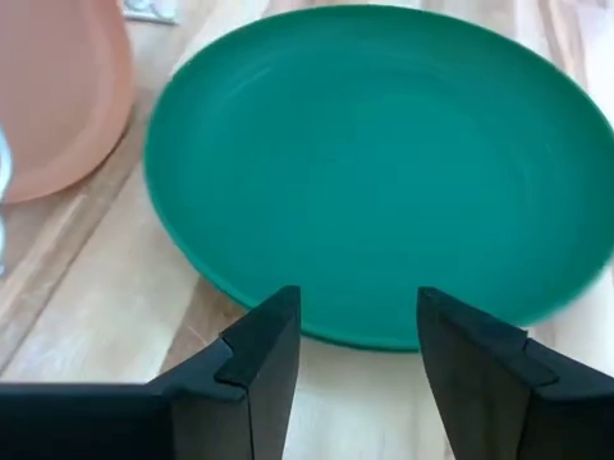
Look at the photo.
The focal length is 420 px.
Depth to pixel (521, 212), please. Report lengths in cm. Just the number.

23.5

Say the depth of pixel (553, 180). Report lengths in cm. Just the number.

23.8

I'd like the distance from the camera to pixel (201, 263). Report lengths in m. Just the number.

0.195

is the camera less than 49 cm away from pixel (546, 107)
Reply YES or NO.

YES.

